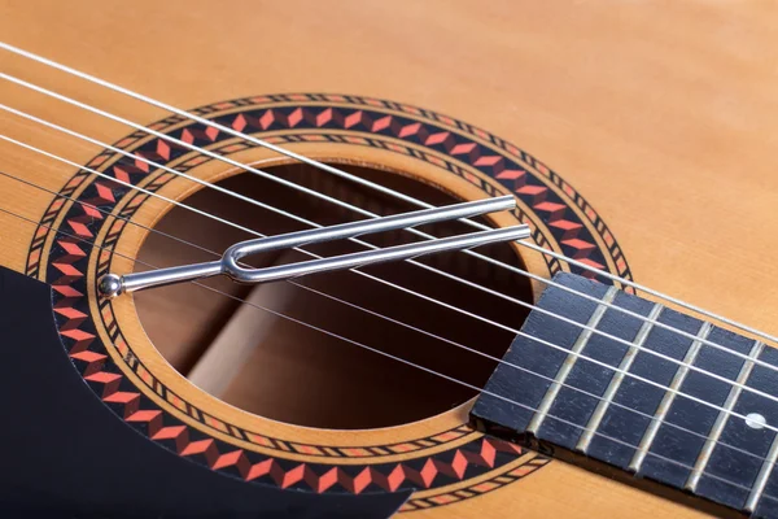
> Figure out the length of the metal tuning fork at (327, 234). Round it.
I'd say 12 cm.
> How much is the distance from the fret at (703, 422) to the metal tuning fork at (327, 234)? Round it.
Best guess: 11 cm.
